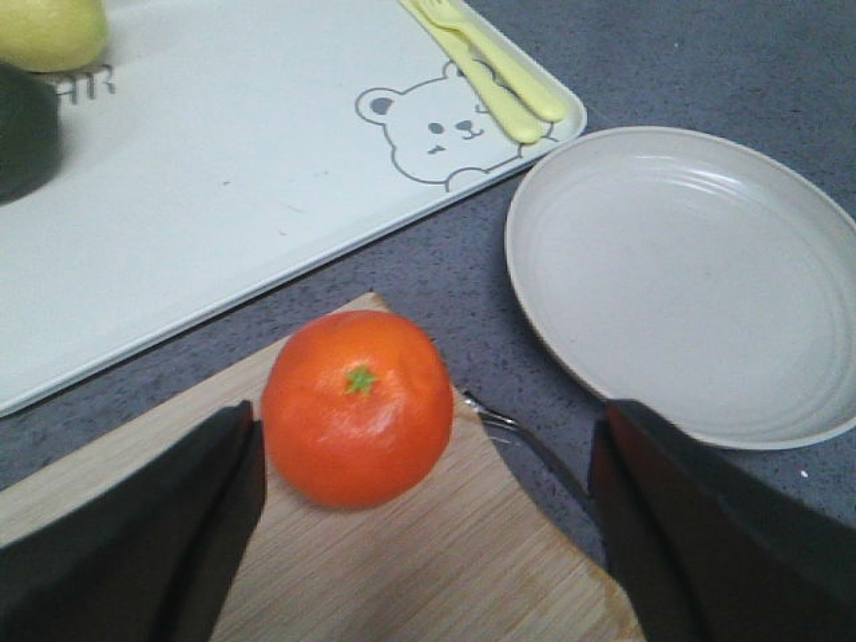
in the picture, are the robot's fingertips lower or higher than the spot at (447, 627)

higher

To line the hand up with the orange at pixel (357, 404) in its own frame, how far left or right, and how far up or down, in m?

left 0.022 metres, down 0.040 metres

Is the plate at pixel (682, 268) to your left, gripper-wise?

no

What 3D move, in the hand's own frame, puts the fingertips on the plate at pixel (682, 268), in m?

right 0.140 metres, down 0.040 metres, forward 0.239 metres

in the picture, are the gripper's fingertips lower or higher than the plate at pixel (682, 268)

lower

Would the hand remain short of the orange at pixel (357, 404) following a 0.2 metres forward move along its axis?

no

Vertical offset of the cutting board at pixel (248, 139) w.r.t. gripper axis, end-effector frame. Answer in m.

up 0.022 metres

